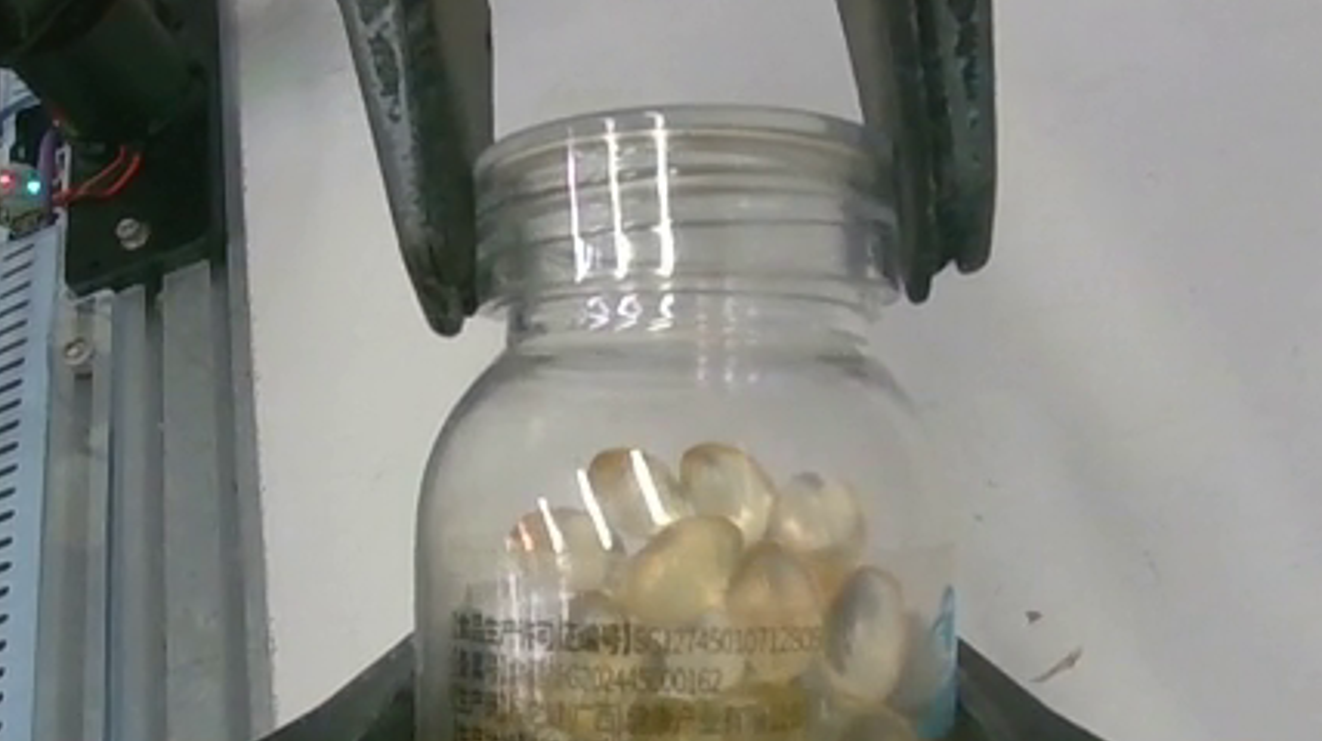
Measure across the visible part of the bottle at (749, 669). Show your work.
True span ~ 4.7 cm
Endpoints: (418, 669), (952, 669)
Apparent span = 952 - 418 = 534 px
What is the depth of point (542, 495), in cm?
9.7
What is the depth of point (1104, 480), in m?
0.356
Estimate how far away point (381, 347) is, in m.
0.445
